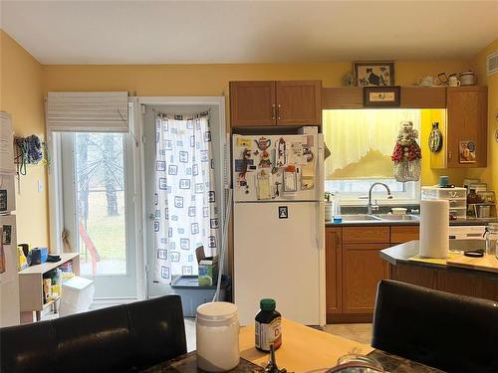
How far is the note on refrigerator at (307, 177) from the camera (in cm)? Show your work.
Edge pixels: (308, 162), (307, 189)
True span ≈ 21.9 cm
Apparent span = √((308 - 307)² + (189 - 162)²) = 27 px
Focal length ≈ 390 px
Depth = focal length × true span / apparent span = 390 × 21.9 / 27 = 316.3 cm
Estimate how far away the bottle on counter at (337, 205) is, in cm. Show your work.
Edge pixels: (336, 192), (337, 223)
True span ≈ 31.2 cm
Apparent span = √((337 - 336)² + (223 - 192)²) = 31 px
Depth = focal length × true span / apparent span = 390 × 31.2 / 31 = 392.5 cm
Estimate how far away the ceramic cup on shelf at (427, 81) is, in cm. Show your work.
Edge pixels: (419, 80), (434, 80)
True span ≈ 13.9 cm
Apparent span = 434 - 419 = 15 px
Depth = focal length × true span / apparent span = 390 × 13.9 / 15 = 361.4 cm
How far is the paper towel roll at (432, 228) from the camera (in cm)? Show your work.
Edge pixels: (434, 199), (434, 258)
True span ≈ 28.8 cm
Apparent span = 258 - 199 = 59 px
Depth = focal length × true span / apparent span = 390 × 28.8 / 59 = 190.4 cm
